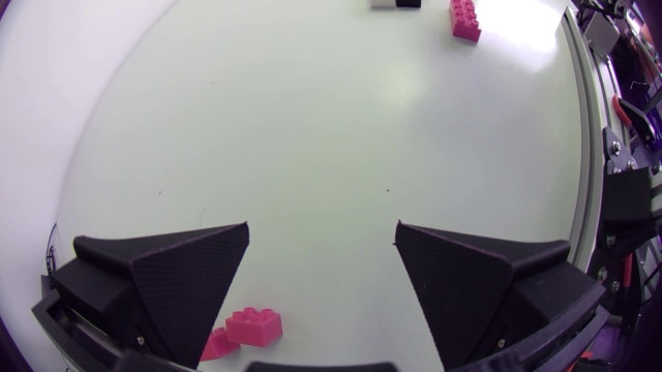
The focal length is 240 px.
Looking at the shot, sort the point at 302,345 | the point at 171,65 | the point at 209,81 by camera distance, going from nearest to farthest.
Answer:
the point at 302,345 → the point at 209,81 → the point at 171,65

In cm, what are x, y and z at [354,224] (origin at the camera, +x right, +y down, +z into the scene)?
(2.5, 4.1, 16.7)

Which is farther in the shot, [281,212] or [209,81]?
[209,81]

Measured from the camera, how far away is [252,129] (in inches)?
8.47

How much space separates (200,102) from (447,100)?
26.6cm

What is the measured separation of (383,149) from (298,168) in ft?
0.229

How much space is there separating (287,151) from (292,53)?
0.119 m

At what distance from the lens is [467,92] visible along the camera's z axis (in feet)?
0.578

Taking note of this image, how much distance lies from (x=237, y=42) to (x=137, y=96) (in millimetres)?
224

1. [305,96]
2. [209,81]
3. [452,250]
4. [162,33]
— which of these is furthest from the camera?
[162,33]

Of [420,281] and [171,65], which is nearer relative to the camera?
[420,281]

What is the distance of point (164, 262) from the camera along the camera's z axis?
5.0cm

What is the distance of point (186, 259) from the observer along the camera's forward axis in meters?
0.060

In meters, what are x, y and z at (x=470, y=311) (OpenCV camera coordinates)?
(0.045, 0.043, 0.050)

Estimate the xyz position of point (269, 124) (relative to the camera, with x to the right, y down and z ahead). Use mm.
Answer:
(-47, -40, 212)

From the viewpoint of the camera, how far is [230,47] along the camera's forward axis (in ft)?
0.895

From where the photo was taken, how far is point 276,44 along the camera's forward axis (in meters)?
0.249

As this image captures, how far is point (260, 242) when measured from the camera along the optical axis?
0.588 feet

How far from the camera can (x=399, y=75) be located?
19.7 cm

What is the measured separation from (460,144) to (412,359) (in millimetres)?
174

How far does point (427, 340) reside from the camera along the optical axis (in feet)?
0.409

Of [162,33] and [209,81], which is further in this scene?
[162,33]

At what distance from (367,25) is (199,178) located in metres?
0.247
